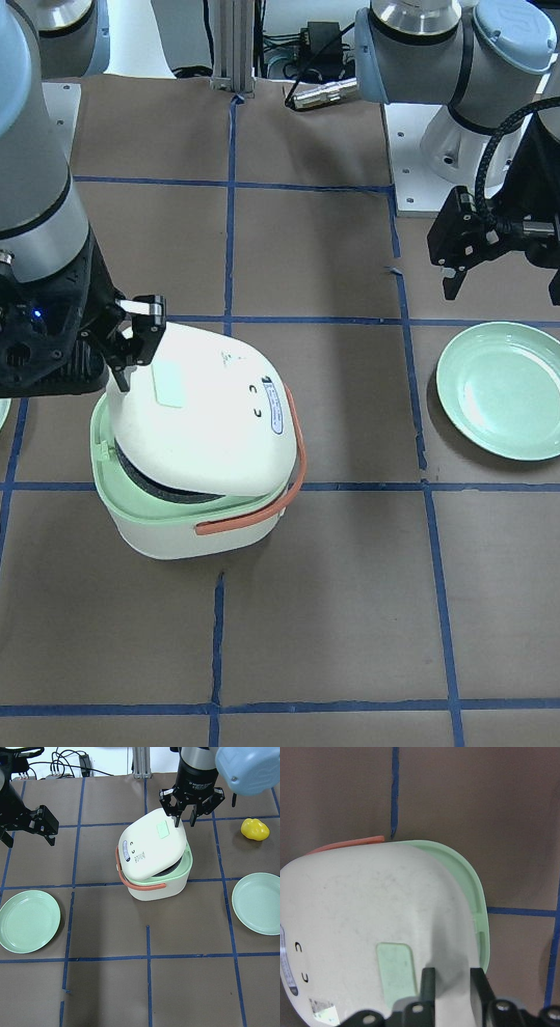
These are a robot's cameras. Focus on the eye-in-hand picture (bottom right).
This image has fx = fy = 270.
Prompt: Identify whether the button at (x=396, y=966) is left or right of the gripper in the image.
Response: left

Prompt: In the gripper's own coordinates, how far up or down is the button at (x=396, y=966) from its approach axis? I need it in millimetres. Positive means up.
Response: 8

